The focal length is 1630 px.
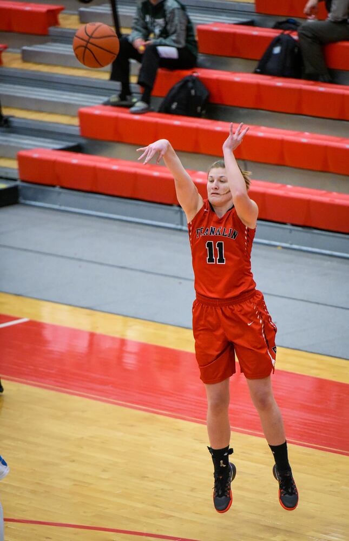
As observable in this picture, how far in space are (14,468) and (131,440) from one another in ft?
2.86

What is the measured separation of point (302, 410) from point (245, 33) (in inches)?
384

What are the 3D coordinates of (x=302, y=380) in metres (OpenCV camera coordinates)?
(0.81, 0.70, 10.35)

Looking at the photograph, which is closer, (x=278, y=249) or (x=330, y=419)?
(x=330, y=419)

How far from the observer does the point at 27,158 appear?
709 inches

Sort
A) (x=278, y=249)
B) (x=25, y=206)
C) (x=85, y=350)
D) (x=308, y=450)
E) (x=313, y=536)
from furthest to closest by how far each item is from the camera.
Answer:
(x=25, y=206) → (x=278, y=249) → (x=85, y=350) → (x=308, y=450) → (x=313, y=536)

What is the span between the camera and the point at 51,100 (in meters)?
20.4

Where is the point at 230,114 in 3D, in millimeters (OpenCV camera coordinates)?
(616, -1726, 18019)

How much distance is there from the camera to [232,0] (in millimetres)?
21107

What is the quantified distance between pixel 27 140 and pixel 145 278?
6271 millimetres

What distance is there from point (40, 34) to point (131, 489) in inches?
612

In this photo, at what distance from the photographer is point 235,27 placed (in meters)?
19.1

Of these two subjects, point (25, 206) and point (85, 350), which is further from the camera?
point (25, 206)

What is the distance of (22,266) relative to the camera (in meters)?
14.4

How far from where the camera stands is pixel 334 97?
54.4ft

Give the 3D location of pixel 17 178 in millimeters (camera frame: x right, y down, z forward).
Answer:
(-1784, -1043, 18526)

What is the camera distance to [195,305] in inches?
273

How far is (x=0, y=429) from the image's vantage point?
897 cm

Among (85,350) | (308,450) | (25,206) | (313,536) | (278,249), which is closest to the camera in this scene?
(313,536)

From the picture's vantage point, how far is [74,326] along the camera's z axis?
12.0 metres

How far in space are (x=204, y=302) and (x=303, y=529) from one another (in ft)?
3.52

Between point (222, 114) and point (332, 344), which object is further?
point (222, 114)

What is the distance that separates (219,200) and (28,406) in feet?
10.3
